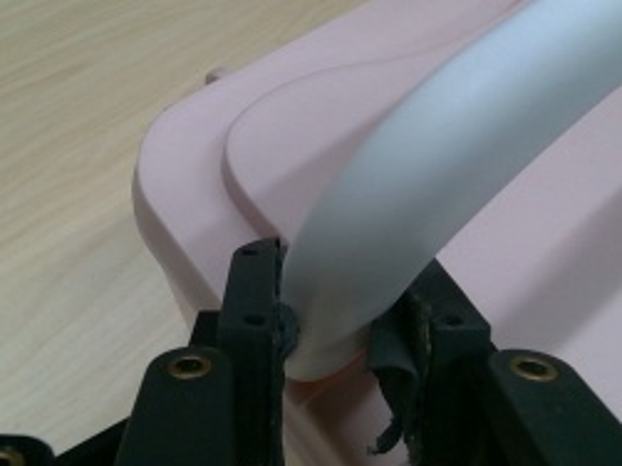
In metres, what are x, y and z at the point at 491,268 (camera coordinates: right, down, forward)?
(0.043, 0.009, 0.130)

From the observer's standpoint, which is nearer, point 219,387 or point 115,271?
point 219,387

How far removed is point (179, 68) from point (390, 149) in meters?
0.294

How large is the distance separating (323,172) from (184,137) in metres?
0.047

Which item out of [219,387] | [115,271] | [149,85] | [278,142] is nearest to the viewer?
[219,387]

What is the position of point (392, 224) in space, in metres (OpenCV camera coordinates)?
(0.011, -0.001, 0.072)

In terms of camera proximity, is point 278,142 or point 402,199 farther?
point 278,142

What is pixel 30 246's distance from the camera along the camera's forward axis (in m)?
0.273

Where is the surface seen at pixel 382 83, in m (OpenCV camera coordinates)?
(0.022, -0.046, 0.169)

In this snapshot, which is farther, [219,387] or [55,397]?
[55,397]

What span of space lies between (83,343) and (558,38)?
9.69 inches

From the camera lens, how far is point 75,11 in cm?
34.7

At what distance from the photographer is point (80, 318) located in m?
0.259

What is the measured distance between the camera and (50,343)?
0.252 meters

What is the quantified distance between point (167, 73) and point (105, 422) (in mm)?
208

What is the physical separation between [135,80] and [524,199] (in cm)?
25.7

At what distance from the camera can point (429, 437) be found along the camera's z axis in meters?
0.077

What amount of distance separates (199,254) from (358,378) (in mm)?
48

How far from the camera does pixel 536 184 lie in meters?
0.152

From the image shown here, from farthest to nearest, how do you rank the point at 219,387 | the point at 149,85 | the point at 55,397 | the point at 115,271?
the point at 149,85 > the point at 115,271 > the point at 55,397 > the point at 219,387

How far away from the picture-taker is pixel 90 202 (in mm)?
288

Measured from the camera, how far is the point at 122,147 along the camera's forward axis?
1.000 feet

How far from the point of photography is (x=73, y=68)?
327 millimetres
